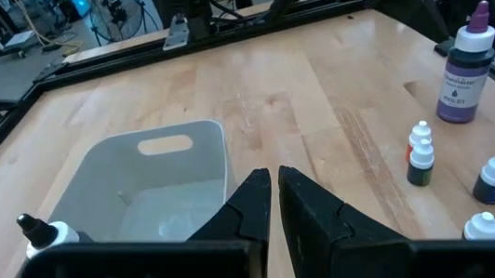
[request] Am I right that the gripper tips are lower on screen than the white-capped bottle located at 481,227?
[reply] no
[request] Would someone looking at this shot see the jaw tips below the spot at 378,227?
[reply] no
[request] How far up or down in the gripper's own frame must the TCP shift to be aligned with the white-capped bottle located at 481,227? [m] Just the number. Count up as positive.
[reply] -0.073
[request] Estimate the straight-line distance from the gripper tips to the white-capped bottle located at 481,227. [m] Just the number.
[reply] 0.171
